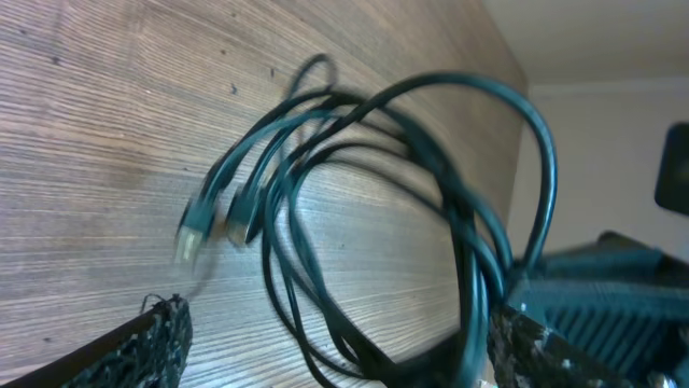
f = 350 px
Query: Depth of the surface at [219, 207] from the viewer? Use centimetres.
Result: 27.3 cm
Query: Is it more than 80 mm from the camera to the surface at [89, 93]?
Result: Yes
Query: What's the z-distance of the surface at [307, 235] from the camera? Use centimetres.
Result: 35.2 cm
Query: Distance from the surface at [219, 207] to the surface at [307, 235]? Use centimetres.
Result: 10.4 cm
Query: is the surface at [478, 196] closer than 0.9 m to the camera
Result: Yes
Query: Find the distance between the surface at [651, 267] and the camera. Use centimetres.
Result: 14.4 cm
